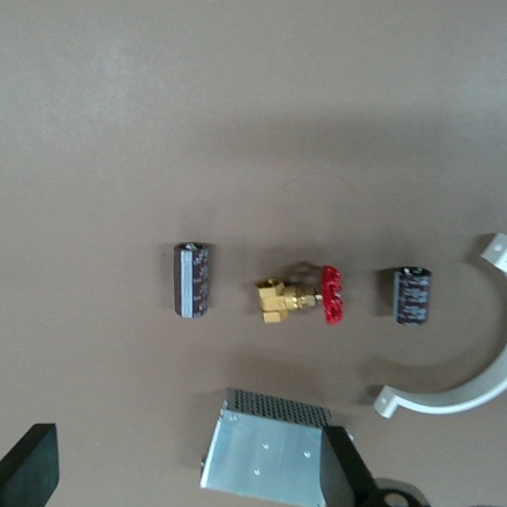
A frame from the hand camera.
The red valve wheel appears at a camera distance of 0.376 m.
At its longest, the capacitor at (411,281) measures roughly 0.052 m.
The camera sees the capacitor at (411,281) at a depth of 0.384 m.
